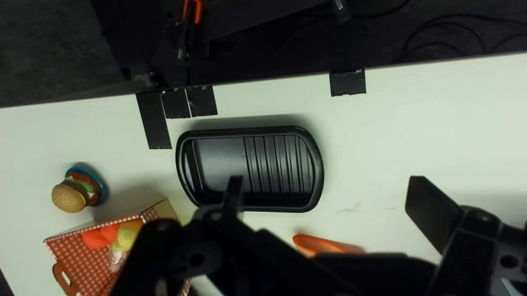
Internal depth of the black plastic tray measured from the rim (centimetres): 2.7 centimeters
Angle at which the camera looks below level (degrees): 64°
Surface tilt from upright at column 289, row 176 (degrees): 87°
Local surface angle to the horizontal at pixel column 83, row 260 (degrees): 74°
